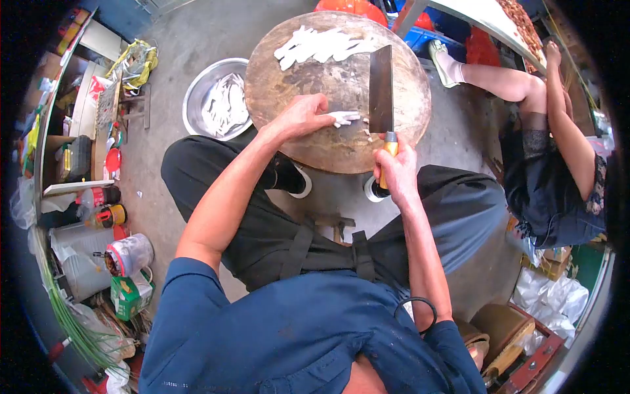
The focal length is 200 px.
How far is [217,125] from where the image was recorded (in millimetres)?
705

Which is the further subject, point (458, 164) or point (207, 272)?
point (458, 164)

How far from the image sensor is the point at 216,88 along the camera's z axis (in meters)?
0.67

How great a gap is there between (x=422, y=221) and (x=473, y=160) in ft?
2.64

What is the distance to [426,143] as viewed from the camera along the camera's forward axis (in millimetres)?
754

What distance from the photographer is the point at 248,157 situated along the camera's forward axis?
0.937 ft

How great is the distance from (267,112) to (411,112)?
0.34m

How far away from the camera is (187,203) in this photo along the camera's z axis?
0.28 metres

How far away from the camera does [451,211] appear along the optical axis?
0.32m

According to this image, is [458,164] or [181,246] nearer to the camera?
[181,246]

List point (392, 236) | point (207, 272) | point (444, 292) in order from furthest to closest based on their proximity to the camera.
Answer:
point (392, 236)
point (444, 292)
point (207, 272)

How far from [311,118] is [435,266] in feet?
1.09

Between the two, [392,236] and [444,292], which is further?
[392,236]

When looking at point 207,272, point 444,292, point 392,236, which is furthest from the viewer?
point 392,236

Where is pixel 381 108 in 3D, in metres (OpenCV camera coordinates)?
(0.125, -0.172, 0.327)

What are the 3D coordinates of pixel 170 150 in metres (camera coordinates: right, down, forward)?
(-0.246, -0.089, 0.273)

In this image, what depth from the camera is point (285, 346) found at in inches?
6.73

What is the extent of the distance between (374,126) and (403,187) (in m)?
0.14

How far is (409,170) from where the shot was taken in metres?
0.29

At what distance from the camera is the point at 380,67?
299 millimetres

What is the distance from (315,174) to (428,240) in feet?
1.78

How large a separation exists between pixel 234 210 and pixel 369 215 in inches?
23.26

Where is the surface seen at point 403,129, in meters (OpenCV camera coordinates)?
(0.208, -0.168, 0.415)
